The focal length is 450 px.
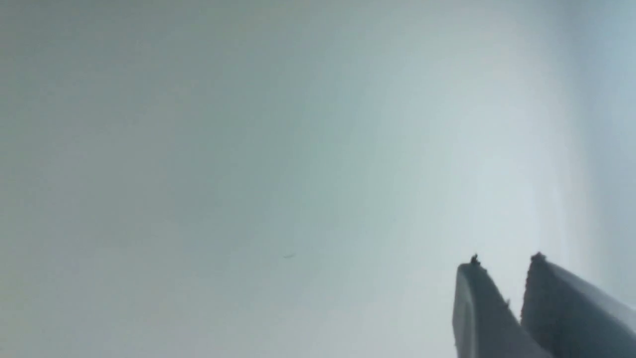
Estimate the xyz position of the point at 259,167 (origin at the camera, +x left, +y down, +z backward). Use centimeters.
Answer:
(6.0, -1.8, -39.8)

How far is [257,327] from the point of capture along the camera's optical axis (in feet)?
1.274

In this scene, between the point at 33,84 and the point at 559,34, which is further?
the point at 559,34

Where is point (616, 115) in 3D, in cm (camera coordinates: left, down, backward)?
(-33.5, -8.4, -52.5)

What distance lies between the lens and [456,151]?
479mm

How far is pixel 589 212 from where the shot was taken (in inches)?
21.08

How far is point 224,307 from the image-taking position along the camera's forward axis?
37.9cm

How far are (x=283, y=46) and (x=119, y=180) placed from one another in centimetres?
18.7

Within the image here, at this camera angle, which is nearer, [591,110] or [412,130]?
[412,130]

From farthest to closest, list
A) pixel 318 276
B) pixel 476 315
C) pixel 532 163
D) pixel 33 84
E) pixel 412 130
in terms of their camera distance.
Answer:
pixel 532 163
pixel 412 130
pixel 318 276
pixel 33 84
pixel 476 315

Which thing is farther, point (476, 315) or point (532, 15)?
point (532, 15)

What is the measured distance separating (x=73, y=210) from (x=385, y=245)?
269 mm

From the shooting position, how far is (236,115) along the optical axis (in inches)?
15.55

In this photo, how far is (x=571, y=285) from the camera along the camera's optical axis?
0.095 m

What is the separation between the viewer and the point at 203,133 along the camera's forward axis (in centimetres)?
38.3

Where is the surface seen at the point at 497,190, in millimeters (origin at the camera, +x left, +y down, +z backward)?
(-186, 4, -494)

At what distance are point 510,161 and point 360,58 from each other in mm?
205

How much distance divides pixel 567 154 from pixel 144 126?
0.463 meters

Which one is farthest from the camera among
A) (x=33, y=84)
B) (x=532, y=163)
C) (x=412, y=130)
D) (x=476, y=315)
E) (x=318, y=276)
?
(x=532, y=163)

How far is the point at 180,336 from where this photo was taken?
364 mm

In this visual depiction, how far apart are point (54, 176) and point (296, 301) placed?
21.8 cm

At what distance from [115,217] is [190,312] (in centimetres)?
9.6

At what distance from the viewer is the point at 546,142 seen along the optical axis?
52.5 cm
